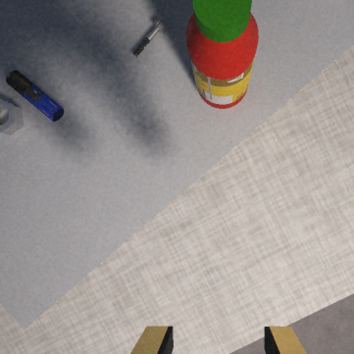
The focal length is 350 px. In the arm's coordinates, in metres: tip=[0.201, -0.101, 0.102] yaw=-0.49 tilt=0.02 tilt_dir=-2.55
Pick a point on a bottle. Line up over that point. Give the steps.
Bottle: at (221, 41)
Where the gripper would land: (221, 261)
Offset right in the picture ≈ 0.000 m
Offset up in the picture ≈ 0.143 m
Picture right, in the arm's axes = (cos(yaw), sin(yaw)) = (cos(-0.49), sin(-0.49)) = (0.882, -0.471)
Picture up, in the arm's axes = (-sin(yaw), cos(yaw)) = (0.471, 0.882)
Move = offset right × picture right + offset up × picture up = 0.000 × (0.882, -0.471) + 0.143 × (0.471, 0.882) = (0.067, 0.126) m
Goal = tip + move = (0.201, -0.101) + (0.067, 0.126) = (0.268, 0.025) m
Distance to move = √(0.067² + 0.126²) = 0.143 m
Already lined up (within 0.02 m)? 0.143 ≥ 0.02, so no
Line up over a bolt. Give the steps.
Bolt: at (150, 36)
Where the gripper would land: (221, 261)
Offset right in the picture ≈ -0.061 m
Offset up in the picture ≈ 0.192 m
Picture right, in the arm's axes = (cos(yaw), sin(yaw)) = (cos(-0.49), sin(-0.49)) = (0.882, -0.471)
Picture up, in the arm's axes = (-sin(yaw), cos(yaw)) = (0.471, 0.882)
Move = offset right × picture right + offset up × picture up = -0.061 × (0.882, -0.471) + 0.192 × (0.471, 0.882) = (0.037, 0.198) m
Goal = tip + move = (0.201, -0.101) + (0.037, 0.198) = (0.238, 0.097) m
Distance to move = √(0.037² + 0.198²) = 0.201 m
Already lined up (within 0.02 m)? 0.201 ≥ 0.02, so no
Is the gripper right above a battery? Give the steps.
Battery: at (35, 95)
Where the gripper would land: (221, 261)
Offset right in the picture ≈ -0.156 m
Offset up in the picture ≈ 0.142 m
Picture right, in the arm's axes = (cos(yaw), sin(yaw)) = (cos(-0.49), sin(-0.49)) = (0.882, -0.471)
Picture up, in the arm's axes = (-sin(yaw), cos(yaw)) = (0.471, 0.882)
Move = offset right × picture right + offset up × picture up = -0.156 × (0.882, -0.471) + 0.142 × (0.471, 0.882) = (-0.071, 0.199) m
Goal = tip + move = (0.201, -0.101) + (-0.071, 0.199) = (0.130, 0.098) m
Distance to move = √((-0.071)² + 0.199²) = 0.211 m
Lined up (within 0.02 m)? 0.211 ≥ 0.02, so no
